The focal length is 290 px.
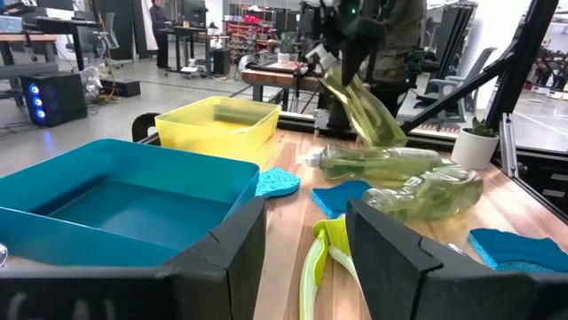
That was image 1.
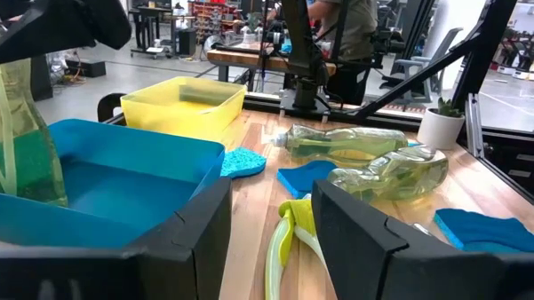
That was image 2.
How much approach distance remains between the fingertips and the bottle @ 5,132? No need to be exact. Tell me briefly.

The bottle @ 5,132 lies ahead of the gripper tips, along the gripper axis, by 17 cm.

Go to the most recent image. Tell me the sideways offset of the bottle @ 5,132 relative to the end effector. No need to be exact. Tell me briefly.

Measured left/right from the fingertips, the bottle @ 5,132 sits 26 cm left.

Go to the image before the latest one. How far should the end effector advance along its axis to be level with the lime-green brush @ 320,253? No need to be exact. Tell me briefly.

The axial distance from the jaws to the lime-green brush @ 320,253 is 16 cm.

